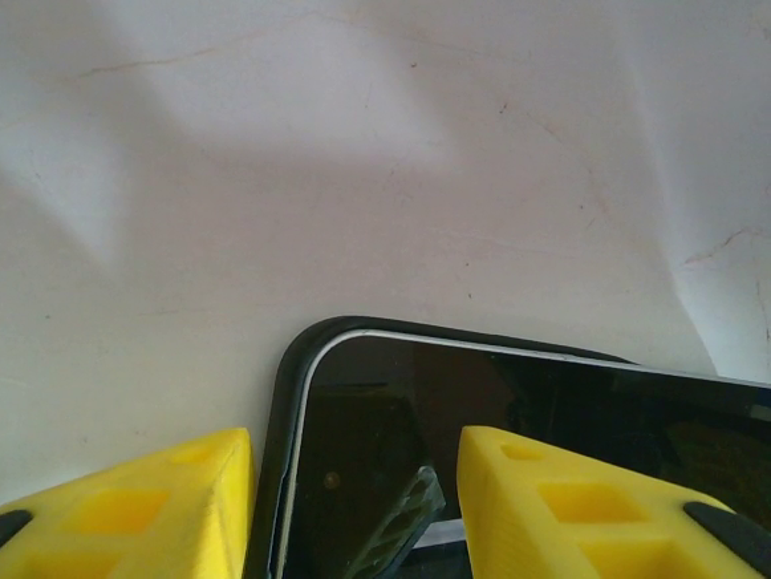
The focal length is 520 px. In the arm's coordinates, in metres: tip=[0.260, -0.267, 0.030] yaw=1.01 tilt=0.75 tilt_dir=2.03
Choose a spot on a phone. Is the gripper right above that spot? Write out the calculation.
Phone: at (377, 396)
Where the gripper would land: (338, 446)
Gap right in the picture ≈ 0.009 m
Gap up in the picture ≈ 0.009 m
Picture right, in the arm's axes = (cos(yaw), sin(yaw)) = (cos(1.01), sin(1.01)) = (0.532, 0.847)
Picture up, in the arm's axes = (-sin(yaw), cos(yaw)) = (-0.847, 0.532)
Move = gap right × picture right + gap up × picture up = 0.009 × (0.532, 0.847) + 0.009 × (-0.847, 0.532) = (-0.003, 0.012) m
Goal = tip + move = (0.260, -0.267) + (-0.003, 0.012) = (0.257, -0.255) m
Length of the move = √((-0.003)² + 0.012²) = 0.012 m
Lined up (within 0.02 m)? 0.012 < 0.02, so yes
